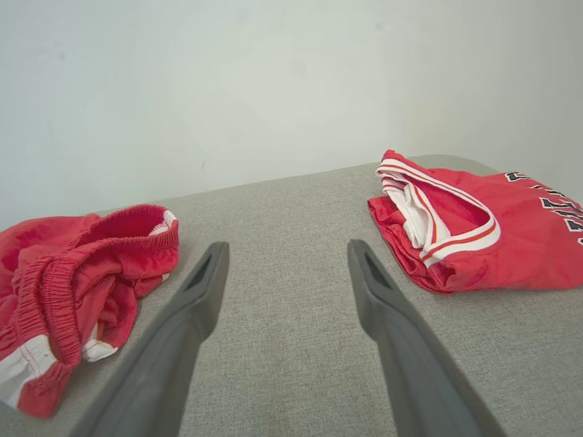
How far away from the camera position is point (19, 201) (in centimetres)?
65.4

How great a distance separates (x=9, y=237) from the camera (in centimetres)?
25.9

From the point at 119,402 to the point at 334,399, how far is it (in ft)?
0.494

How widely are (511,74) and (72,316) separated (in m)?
0.807

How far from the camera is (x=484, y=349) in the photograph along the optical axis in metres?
0.182

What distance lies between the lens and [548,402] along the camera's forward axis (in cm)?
15.1

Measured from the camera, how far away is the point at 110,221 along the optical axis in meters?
0.267

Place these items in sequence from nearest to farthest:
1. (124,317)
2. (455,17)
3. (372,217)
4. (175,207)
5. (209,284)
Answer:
1. (209,284)
2. (124,317)
3. (372,217)
4. (175,207)
5. (455,17)

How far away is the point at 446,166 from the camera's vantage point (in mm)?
463

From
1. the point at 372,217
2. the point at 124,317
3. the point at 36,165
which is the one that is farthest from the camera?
the point at 36,165

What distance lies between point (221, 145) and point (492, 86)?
22.51 inches

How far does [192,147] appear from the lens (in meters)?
0.628

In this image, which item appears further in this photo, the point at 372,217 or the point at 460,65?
the point at 460,65

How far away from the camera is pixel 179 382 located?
65 mm

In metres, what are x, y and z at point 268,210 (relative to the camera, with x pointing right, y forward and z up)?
(-0.029, 0.372, 0.010)

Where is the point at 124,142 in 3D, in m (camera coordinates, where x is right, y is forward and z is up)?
(-0.337, 0.617, 0.154)

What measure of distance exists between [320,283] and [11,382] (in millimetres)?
220

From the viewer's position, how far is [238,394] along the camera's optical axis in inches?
7.13

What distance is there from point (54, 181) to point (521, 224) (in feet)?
2.660

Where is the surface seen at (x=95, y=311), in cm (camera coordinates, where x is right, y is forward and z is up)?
(-14.2, 21.0, -6.7)

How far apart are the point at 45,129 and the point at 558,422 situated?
2.719 feet

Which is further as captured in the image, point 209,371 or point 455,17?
point 455,17

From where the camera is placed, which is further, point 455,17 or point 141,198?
point 141,198
